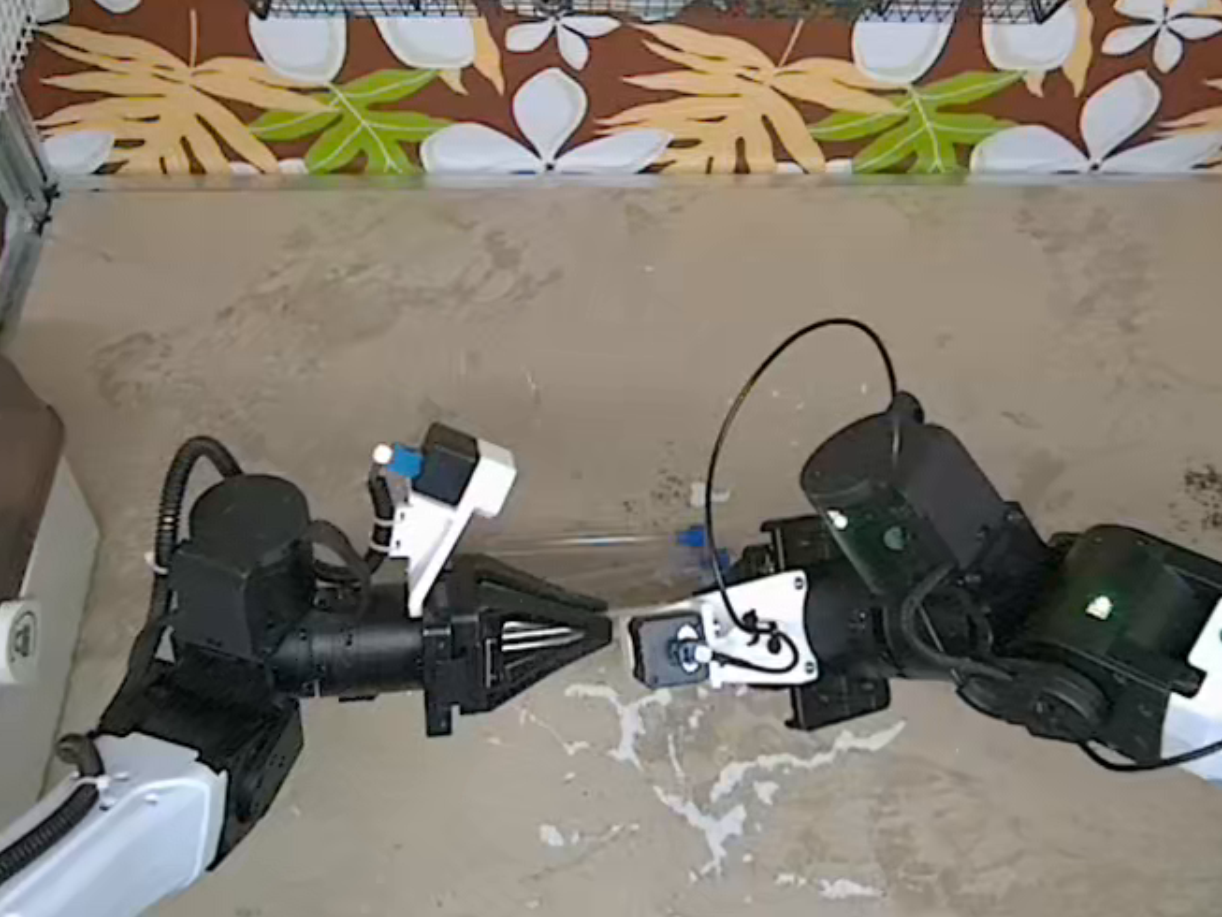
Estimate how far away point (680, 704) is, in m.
0.927
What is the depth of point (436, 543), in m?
0.699
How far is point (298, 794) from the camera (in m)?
0.887
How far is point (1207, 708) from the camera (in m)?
0.499
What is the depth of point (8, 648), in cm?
79.1
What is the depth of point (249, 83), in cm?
118.1
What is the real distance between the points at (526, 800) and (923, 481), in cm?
45.7
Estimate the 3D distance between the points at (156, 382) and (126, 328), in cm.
7.0
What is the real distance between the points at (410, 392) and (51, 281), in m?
0.351
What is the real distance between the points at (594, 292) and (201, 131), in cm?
39.1
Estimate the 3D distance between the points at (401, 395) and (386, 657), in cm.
41.0
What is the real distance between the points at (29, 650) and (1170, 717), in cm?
63.3
